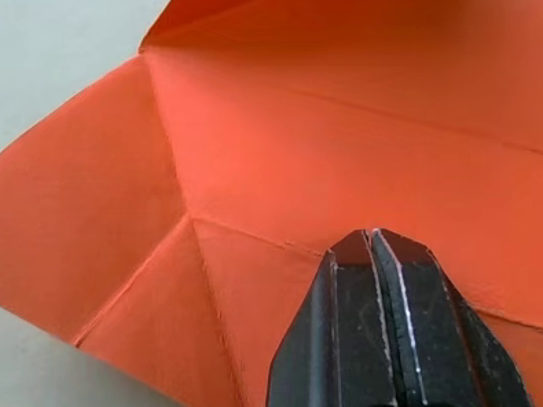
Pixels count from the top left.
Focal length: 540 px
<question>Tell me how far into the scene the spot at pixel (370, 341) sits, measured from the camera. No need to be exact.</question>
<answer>6 cm</answer>
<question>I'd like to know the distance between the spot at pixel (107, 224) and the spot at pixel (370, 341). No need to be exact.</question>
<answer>6 cm</answer>
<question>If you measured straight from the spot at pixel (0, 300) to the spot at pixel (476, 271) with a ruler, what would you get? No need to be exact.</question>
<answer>9 cm</answer>
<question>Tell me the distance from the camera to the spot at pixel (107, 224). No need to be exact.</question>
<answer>11 cm</answer>
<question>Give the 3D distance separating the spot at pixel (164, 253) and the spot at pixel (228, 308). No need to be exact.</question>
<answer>2 cm</answer>
